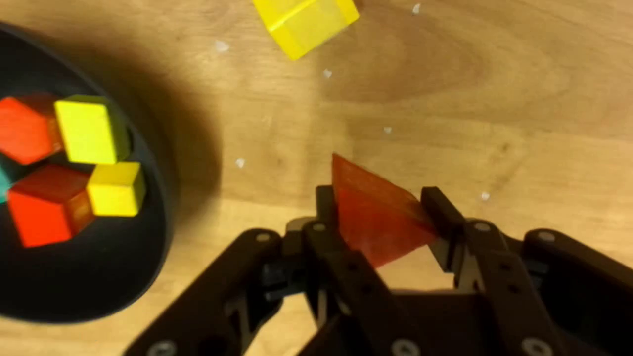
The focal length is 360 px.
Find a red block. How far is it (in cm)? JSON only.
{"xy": [379, 217], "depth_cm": 14.4}
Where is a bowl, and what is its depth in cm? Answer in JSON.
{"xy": [99, 277], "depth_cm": 23.6}
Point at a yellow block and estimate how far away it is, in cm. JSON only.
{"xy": [306, 25], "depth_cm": 17.9}
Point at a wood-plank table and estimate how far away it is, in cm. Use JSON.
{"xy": [544, 163], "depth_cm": 23.7}
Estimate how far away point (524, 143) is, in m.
0.23
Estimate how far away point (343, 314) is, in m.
0.08
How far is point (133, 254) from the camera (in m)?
0.24
